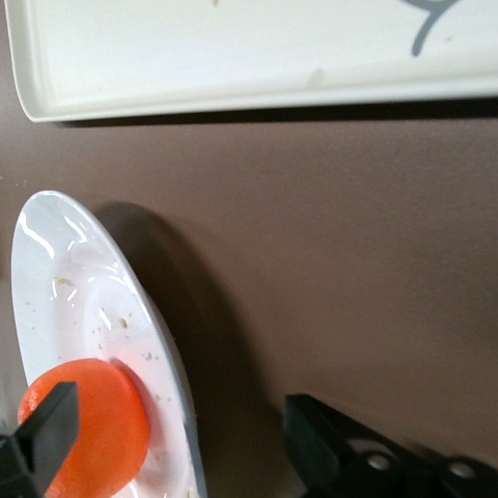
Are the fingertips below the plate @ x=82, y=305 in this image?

Yes.

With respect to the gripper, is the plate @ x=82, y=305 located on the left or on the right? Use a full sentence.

The plate @ x=82, y=305 is positioned to the gripper's left.

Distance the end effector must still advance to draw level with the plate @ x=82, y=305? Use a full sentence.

In the gripper's forward direction, the gap from the tips to the plate @ x=82, y=305 measures 8.5 cm.

